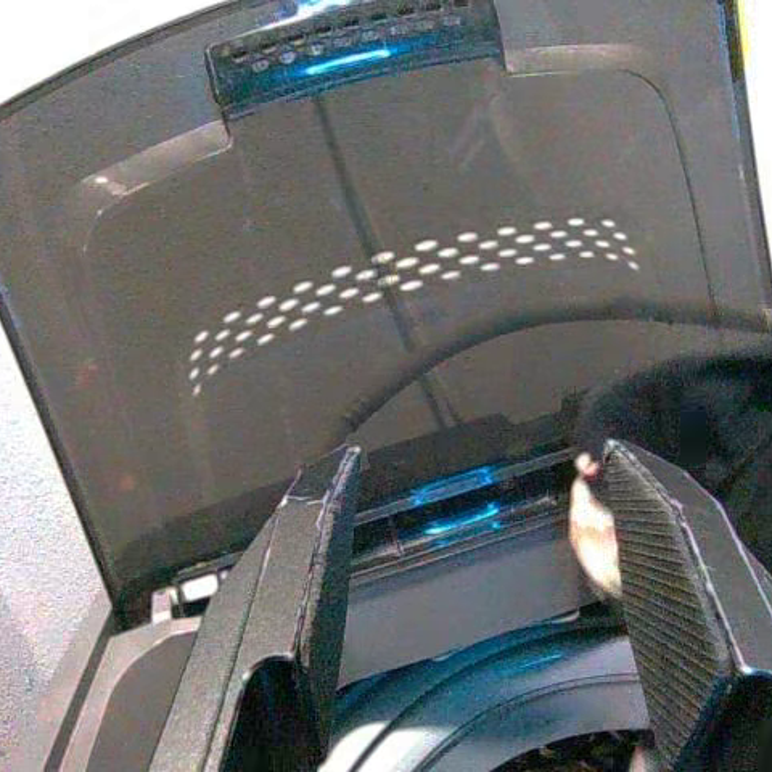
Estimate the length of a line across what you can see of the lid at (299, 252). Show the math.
Real span ≈ 41.0 cm
Opposite edges: (22, 364), (739, 77)
Span in the image = √((739 - 22)² + (364 - 77)²) = 772 px
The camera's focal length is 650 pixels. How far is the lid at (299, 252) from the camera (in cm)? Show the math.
Distance from the camera = focal length · real span / span in the image = 650 · 41.0 / 772 = 34.5 cm
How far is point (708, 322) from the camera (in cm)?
38.0
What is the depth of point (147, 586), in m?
0.365
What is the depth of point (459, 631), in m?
0.388
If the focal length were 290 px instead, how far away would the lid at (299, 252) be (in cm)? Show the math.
Distance from the camera = focal length · real span / span in the image = 290 · 41.0 / 772 = 15.4 cm
